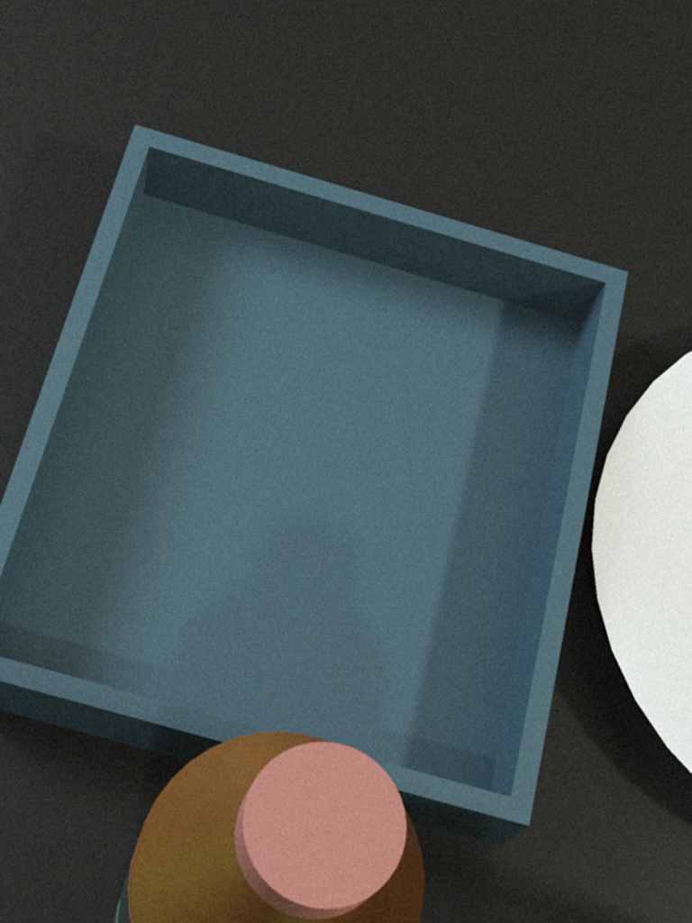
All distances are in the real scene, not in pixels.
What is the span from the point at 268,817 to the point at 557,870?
221 millimetres

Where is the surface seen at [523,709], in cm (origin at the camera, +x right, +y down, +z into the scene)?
(5.3, 7.3, 47.8)

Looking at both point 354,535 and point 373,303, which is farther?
point 373,303

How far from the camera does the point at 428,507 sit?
1.725 ft

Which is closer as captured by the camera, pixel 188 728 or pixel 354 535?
pixel 188 728

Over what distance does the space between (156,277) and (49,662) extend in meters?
0.137

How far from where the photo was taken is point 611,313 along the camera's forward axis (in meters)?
0.534

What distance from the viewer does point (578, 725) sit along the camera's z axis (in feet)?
1.668

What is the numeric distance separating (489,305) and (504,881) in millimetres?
196

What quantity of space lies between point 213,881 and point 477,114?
359 mm

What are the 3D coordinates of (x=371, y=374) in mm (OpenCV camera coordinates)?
(9, -29, 542)

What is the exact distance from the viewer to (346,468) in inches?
20.72

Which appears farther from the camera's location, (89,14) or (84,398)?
(89,14)

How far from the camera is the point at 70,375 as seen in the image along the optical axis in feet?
1.616

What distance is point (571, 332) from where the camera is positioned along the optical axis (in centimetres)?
56.2

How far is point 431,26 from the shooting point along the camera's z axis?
609 mm

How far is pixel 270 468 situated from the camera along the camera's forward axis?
522 millimetres
